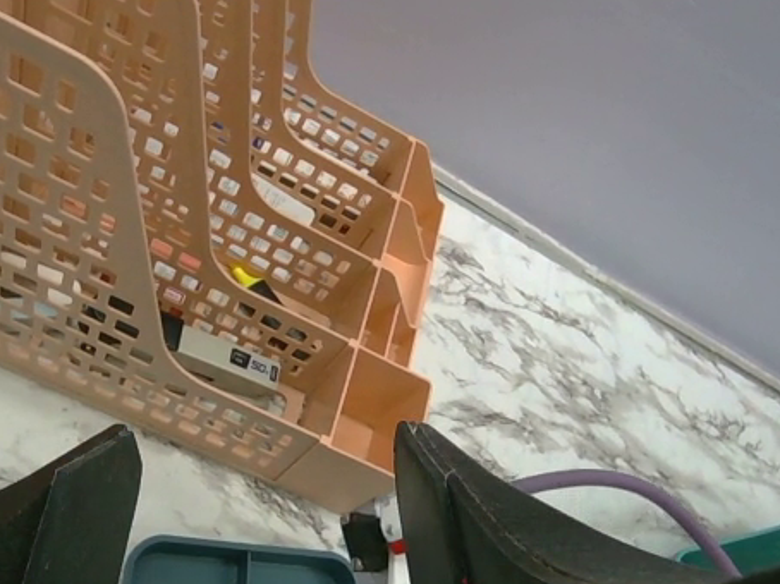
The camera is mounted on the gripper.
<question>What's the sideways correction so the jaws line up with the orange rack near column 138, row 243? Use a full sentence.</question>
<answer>Centering the tool tip on the orange rack near column 138, row 243 calls for a sideways translation of 2.7 inches to the left.</answer>
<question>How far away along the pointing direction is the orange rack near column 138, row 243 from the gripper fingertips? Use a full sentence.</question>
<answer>Along the gripper's pointing direction, the orange rack near column 138, row 243 lies ahead of the fingertips by 6.5 inches.</answer>
